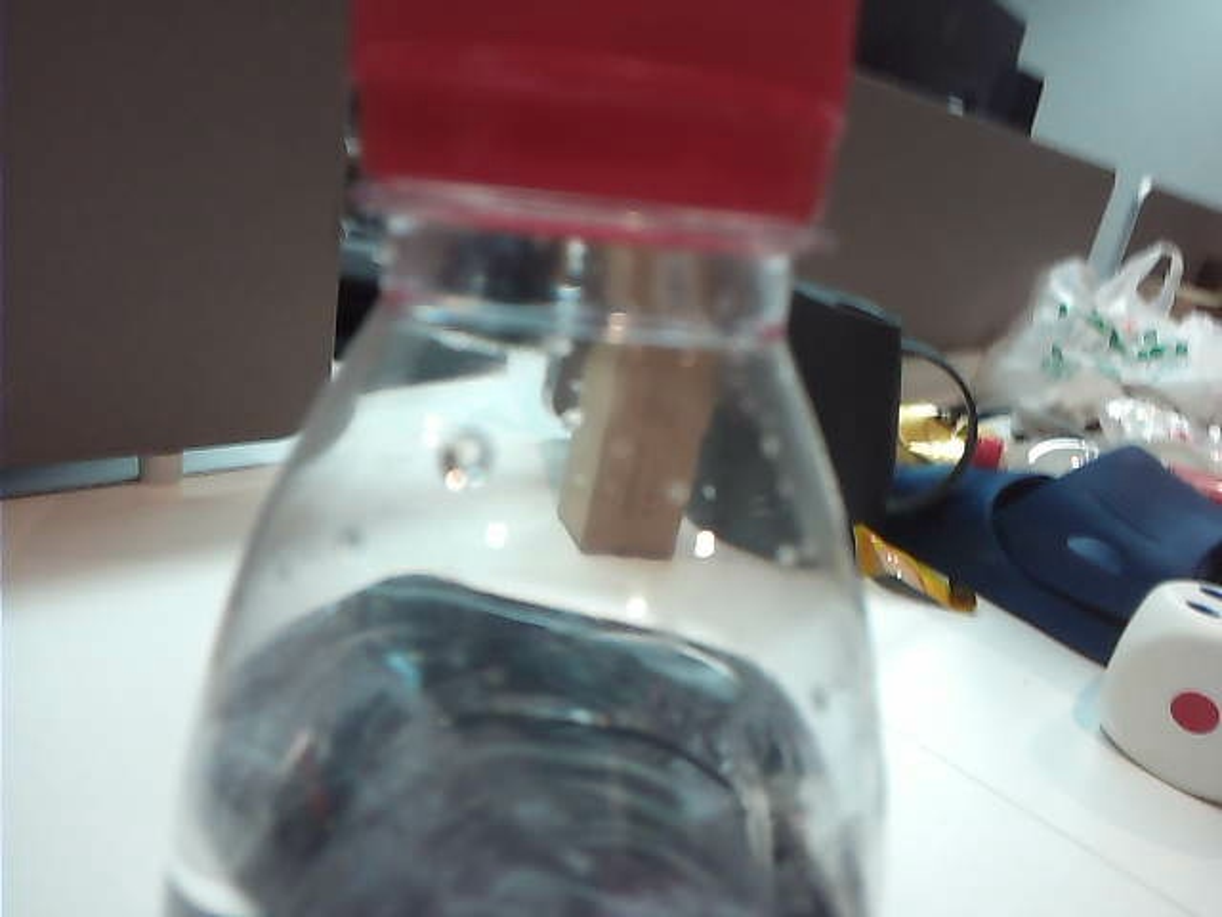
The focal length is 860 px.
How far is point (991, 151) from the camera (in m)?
1.02
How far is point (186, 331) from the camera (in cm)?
49.3
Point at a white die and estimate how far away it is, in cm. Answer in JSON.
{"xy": [1179, 688], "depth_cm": 41.4}
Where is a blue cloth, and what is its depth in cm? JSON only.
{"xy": [1068, 553], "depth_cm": 53.0}
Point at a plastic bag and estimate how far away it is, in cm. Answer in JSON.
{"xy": [1108, 342], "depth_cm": 108.0}
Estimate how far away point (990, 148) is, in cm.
101.1
